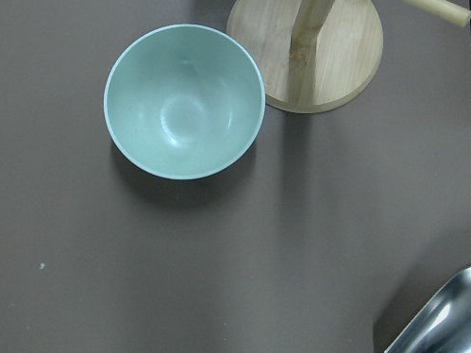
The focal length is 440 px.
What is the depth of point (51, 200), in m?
0.406
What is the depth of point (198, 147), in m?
0.400
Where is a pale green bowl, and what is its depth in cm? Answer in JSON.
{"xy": [183, 98], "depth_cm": 41.3}
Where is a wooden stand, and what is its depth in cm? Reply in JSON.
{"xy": [310, 27], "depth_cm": 37.9}
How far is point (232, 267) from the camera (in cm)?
38.6
